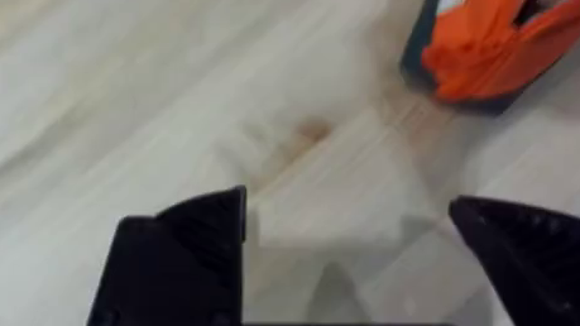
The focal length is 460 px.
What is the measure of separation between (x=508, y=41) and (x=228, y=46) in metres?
0.185

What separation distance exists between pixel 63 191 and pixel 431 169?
259 millimetres

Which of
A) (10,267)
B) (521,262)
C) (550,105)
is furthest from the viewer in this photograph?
(550,105)

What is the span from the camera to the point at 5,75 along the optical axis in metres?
0.342

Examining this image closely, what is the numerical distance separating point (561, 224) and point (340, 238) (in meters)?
0.151

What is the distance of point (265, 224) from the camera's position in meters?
0.313

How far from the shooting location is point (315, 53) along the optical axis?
341 millimetres

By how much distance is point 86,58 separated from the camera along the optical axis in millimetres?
343

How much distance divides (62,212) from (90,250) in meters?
0.035

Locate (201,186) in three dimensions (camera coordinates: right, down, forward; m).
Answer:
(-0.062, 0.016, 0.319)

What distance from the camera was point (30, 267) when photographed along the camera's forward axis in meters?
0.307

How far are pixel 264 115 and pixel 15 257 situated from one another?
0.203 m

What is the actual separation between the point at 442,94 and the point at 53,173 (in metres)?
0.279

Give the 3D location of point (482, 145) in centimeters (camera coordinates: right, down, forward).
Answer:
(12.9, -1.2, 32.5)

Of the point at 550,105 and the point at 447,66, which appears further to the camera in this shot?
the point at 550,105

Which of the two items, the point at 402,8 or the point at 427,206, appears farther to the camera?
the point at 402,8

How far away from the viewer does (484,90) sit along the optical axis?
0.981ft

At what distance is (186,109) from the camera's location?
33.3cm

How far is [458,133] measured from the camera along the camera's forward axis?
32.7cm

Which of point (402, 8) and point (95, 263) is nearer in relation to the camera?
point (95, 263)

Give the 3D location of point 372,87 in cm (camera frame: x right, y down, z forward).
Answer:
(5.8, -5.4, 33.5)

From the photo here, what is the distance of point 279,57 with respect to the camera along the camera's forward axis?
34.1 cm

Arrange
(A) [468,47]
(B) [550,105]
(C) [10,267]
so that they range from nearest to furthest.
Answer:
1. (A) [468,47]
2. (C) [10,267]
3. (B) [550,105]
